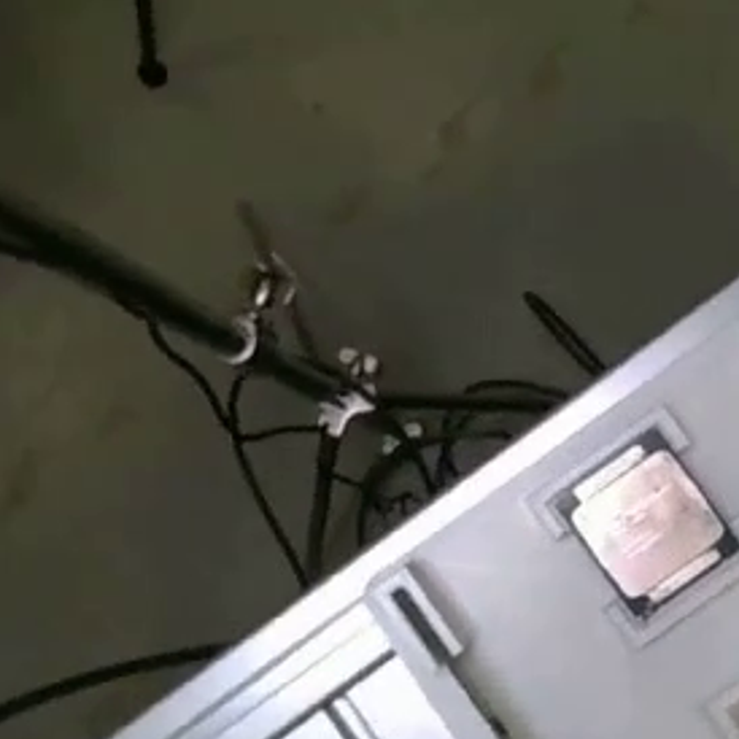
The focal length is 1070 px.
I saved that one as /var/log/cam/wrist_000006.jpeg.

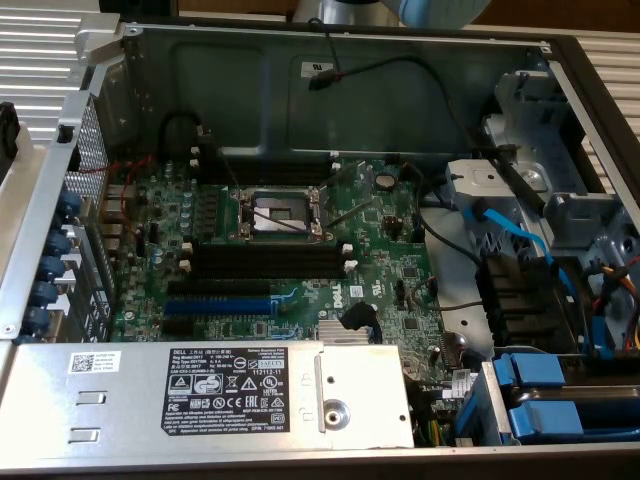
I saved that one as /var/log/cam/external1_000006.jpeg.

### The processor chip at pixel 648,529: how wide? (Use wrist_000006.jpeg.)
Best guess: 43 mm.

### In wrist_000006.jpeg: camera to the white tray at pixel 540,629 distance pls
I'd say 380 mm.

